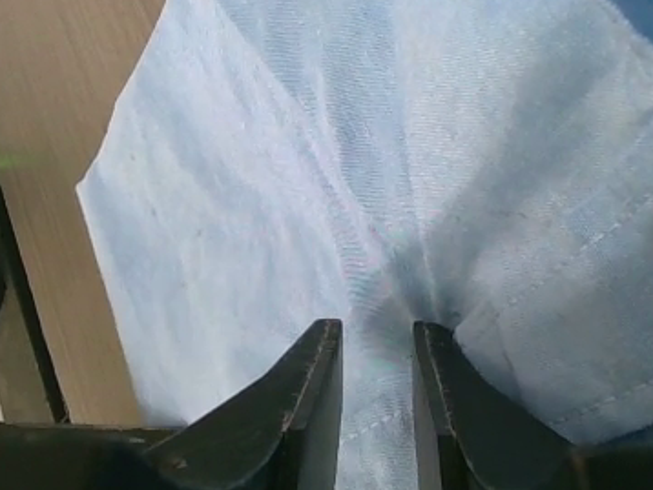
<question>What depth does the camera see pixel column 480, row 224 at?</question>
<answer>Approx. 12.2 centimetres.</answer>
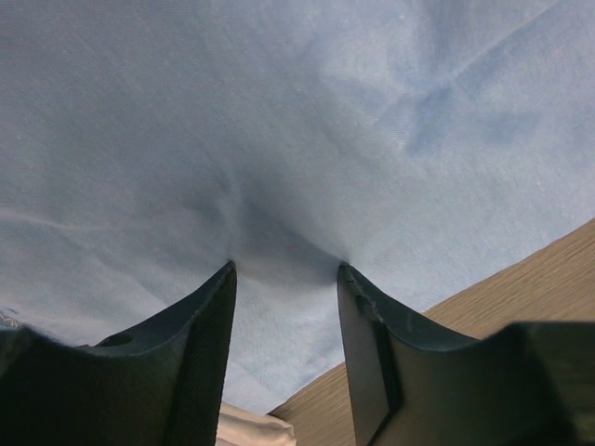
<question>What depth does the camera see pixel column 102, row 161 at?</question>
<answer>Approx. 11.6 centimetres.</answer>
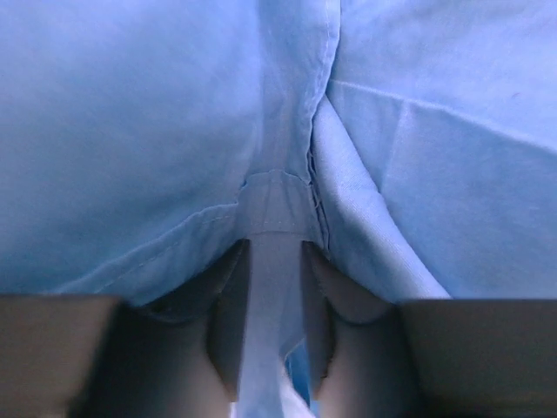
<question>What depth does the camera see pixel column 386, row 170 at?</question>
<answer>Approx. 11.4 centimetres.</answer>
